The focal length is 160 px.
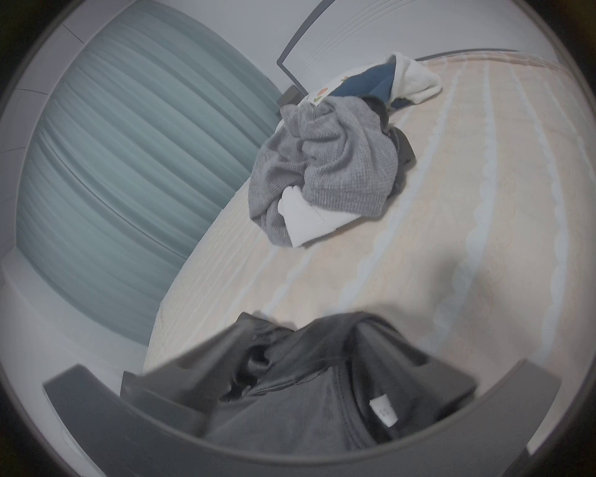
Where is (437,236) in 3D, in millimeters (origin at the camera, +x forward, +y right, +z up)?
(100, 109, 1)

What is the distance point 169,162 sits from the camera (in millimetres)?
977

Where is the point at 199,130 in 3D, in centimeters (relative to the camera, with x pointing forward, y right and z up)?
(98.8, -76.2, 83.8)

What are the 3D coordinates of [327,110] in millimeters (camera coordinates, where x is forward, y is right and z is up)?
(154, 34, 147)

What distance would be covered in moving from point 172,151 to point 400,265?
1.518m

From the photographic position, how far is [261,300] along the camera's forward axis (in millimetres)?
201

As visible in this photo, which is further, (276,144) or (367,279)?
(276,144)

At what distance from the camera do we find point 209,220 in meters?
1.289

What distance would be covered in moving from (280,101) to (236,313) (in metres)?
1.588

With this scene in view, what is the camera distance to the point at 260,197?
0.246 metres

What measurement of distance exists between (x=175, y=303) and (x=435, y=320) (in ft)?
2.827

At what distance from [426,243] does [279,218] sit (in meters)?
0.183

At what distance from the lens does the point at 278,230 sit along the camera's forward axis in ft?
0.746

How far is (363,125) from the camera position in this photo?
0.142m

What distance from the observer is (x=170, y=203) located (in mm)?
1098

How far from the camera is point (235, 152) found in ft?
3.848

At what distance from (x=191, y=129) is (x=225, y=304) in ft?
4.499

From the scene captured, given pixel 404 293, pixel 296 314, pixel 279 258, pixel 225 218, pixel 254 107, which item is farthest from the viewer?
pixel 254 107

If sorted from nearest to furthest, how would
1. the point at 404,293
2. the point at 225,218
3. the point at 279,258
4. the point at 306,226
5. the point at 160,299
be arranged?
the point at 404,293 → the point at 306,226 → the point at 279,258 → the point at 225,218 → the point at 160,299

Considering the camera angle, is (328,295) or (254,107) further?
(254,107)

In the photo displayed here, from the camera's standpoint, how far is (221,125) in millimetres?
1045

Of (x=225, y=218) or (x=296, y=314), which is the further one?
(x=225, y=218)

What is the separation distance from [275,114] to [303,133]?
1409mm
